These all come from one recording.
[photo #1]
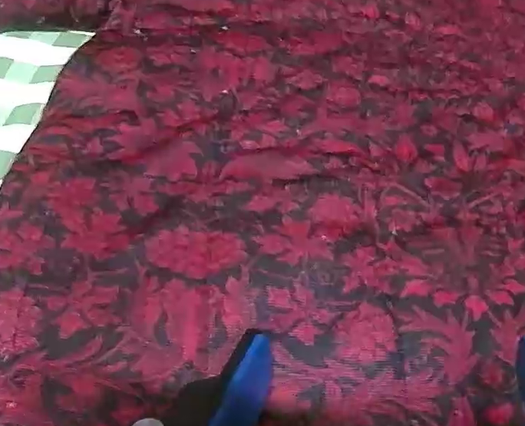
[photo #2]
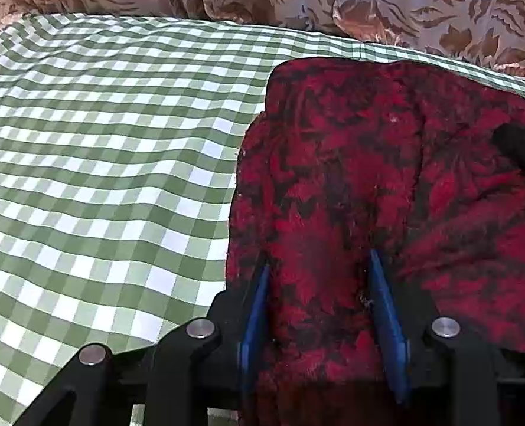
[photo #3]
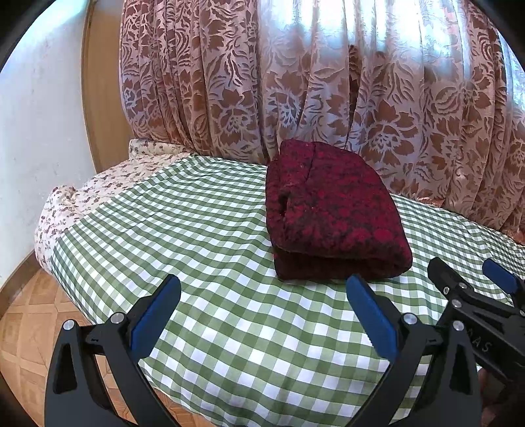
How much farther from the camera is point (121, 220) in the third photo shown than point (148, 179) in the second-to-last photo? 13.0 centimetres
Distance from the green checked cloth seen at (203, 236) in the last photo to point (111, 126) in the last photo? 131.9 centimetres
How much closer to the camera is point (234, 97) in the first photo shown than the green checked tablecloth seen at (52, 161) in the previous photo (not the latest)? 8.0 centimetres
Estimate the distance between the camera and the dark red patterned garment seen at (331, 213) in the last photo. 22.0 centimetres
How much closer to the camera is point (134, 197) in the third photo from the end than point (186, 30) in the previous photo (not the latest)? 26.2 centimetres
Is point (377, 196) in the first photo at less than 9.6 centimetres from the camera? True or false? false
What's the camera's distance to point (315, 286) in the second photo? 10.9 centimetres
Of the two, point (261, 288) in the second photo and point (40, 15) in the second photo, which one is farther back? point (40, 15) in the second photo
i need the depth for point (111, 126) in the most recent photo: 99.0 centimetres
